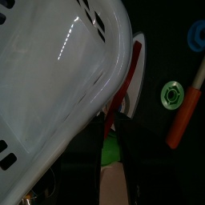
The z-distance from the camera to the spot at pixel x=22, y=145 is 25.4 cm.
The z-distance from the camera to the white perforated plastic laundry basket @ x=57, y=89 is 23.2 cm.
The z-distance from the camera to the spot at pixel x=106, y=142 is 19.9 cm.
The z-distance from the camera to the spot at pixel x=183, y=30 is 19.6 cm.
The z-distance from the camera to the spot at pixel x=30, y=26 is 22.5 cm.
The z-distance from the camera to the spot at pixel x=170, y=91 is 20.3 cm.
